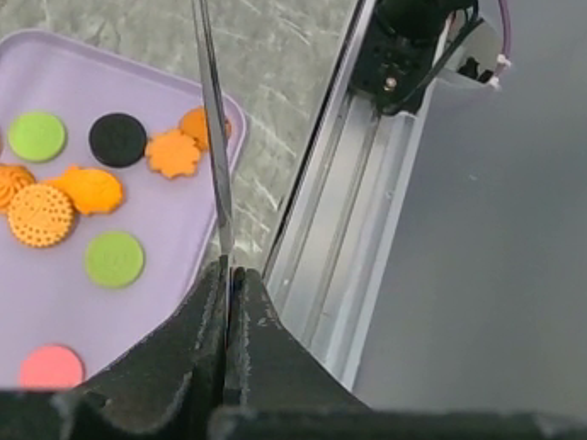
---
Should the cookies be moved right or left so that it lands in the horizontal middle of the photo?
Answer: Right.
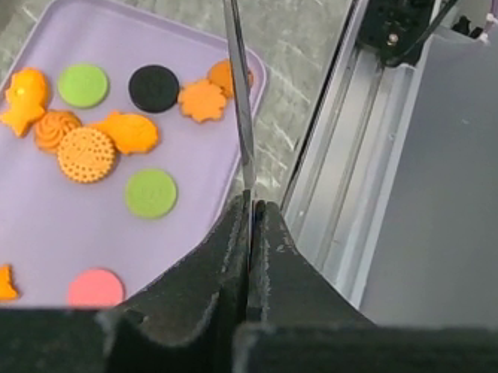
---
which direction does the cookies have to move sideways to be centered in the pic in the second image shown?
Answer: Right.
